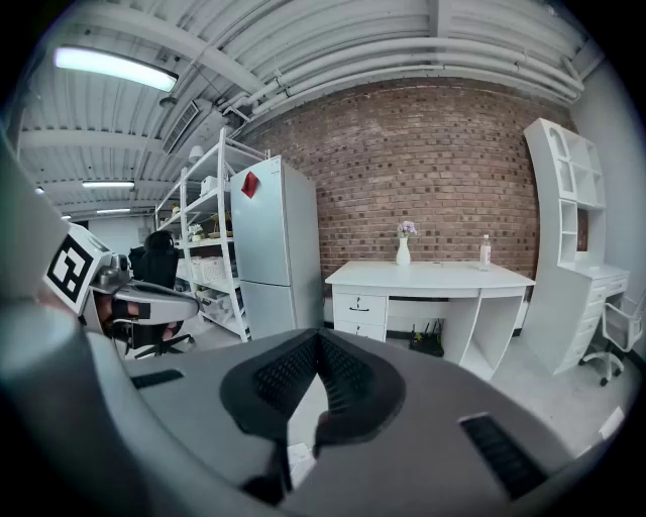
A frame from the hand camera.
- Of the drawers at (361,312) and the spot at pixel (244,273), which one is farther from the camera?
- the spot at pixel (244,273)
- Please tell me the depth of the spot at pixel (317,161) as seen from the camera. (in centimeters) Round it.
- 136 centimeters
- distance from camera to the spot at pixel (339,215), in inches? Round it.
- 54 inches
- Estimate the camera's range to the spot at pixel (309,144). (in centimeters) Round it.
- 136 centimeters
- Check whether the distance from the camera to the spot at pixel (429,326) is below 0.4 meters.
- no
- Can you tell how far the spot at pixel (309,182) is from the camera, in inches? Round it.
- 48 inches
